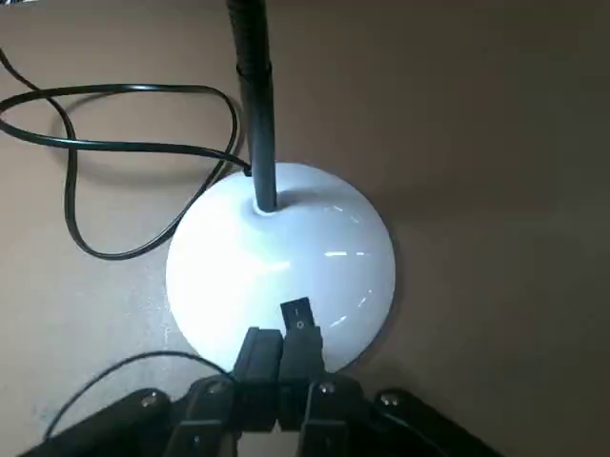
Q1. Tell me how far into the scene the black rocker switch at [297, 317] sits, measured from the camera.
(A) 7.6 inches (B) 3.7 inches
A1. A

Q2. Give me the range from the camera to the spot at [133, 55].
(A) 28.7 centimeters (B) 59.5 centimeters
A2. A

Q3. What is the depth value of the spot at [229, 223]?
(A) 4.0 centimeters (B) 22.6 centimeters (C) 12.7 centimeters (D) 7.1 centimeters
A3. B

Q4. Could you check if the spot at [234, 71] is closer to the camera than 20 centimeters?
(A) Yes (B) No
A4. B

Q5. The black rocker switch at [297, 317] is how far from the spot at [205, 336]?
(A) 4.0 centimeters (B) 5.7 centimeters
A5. B

